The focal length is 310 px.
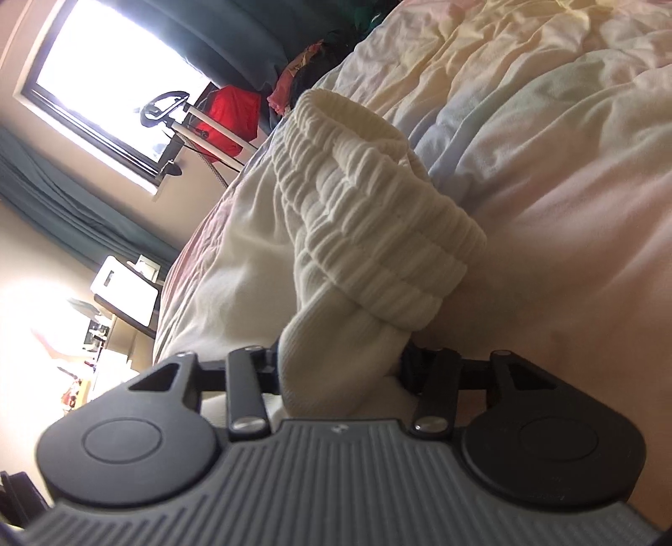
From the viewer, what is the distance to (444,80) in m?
0.307

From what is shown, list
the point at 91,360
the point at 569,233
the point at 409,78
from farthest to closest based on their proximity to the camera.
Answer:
the point at 91,360 > the point at 409,78 > the point at 569,233

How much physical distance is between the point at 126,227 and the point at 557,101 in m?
2.161

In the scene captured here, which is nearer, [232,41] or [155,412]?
[155,412]

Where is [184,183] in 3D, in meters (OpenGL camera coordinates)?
(-0.959, 0.469, -1.691)

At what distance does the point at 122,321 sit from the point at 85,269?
2.721 feet

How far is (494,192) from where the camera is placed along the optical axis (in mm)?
178

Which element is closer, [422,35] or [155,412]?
[155,412]

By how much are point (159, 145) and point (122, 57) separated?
66.5 centimetres

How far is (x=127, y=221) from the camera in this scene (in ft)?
5.447

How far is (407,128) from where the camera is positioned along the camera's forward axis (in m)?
0.293

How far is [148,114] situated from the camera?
37.18 inches

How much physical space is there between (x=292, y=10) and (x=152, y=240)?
1614 millimetres

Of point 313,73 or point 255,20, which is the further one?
point 255,20

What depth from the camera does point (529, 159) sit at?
6.44 inches

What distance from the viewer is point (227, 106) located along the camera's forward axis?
1205 millimetres

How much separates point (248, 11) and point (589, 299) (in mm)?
1762

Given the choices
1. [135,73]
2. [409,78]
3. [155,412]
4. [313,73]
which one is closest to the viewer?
[155,412]

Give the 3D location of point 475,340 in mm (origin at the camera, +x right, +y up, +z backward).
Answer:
(68, -41, -146)

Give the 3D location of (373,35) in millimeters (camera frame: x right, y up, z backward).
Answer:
(65, 469, -528)

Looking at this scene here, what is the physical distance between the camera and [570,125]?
0.148 meters

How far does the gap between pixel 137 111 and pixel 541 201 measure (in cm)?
140.5

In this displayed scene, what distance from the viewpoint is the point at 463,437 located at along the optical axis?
0.051 metres
